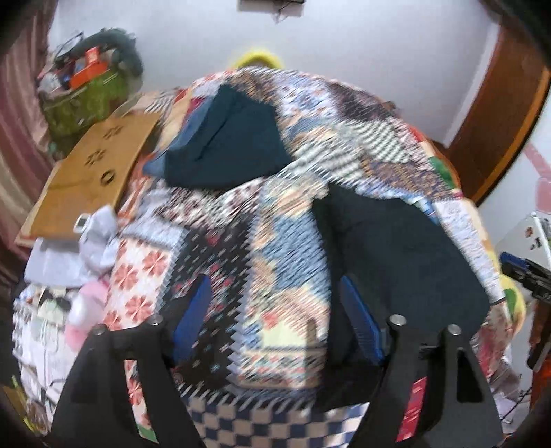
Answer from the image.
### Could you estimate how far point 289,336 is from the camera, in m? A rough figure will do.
Close to 0.16 m.

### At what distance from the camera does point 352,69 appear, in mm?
Approximately 1233 mm.

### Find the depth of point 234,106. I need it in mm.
It's about 482 mm away.

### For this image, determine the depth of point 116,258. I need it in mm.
Its depth is about 271 mm.

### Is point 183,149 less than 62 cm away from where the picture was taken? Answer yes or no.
yes

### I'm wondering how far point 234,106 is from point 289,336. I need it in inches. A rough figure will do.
Straight line: 21 in.

